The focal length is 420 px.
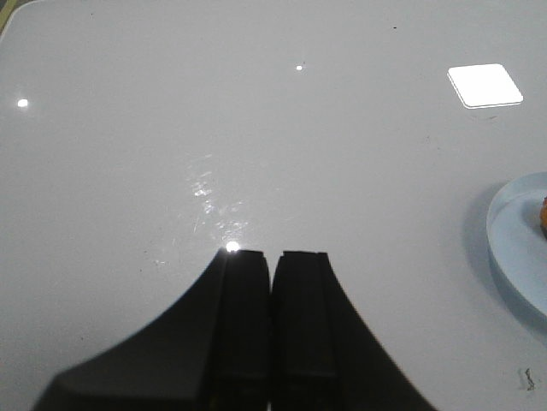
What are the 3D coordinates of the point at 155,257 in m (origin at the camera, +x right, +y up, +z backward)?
(-0.119, -0.071, -0.423)

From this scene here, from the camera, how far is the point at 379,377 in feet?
0.234

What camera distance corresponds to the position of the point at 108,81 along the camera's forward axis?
599 millimetres

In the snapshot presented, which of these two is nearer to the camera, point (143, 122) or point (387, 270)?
point (387, 270)

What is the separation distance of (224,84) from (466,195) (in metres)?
0.342

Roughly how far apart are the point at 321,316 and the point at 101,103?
0.559 metres

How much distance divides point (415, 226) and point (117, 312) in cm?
30.3

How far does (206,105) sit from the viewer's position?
1.838 ft

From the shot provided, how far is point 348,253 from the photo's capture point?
0.418 metres

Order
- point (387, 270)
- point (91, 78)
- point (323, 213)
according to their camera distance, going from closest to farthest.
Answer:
1. point (387, 270)
2. point (323, 213)
3. point (91, 78)

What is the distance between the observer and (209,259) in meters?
0.420

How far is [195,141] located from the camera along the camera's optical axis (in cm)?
52.0

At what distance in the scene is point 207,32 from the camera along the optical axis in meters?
0.663

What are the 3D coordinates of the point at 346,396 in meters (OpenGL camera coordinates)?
(0.012, -0.033, -0.067)

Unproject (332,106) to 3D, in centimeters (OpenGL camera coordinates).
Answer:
(7.6, 10.5, -55.0)

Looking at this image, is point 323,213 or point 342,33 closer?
point 323,213

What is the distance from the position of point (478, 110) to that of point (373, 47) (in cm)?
18.0

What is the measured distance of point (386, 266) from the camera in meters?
0.408

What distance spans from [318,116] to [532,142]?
254 millimetres

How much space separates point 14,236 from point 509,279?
1.607 ft

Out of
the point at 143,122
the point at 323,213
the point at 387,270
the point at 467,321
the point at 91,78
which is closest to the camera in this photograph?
the point at 467,321

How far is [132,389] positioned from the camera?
6.1 centimetres

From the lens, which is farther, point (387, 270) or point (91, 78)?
point (91, 78)
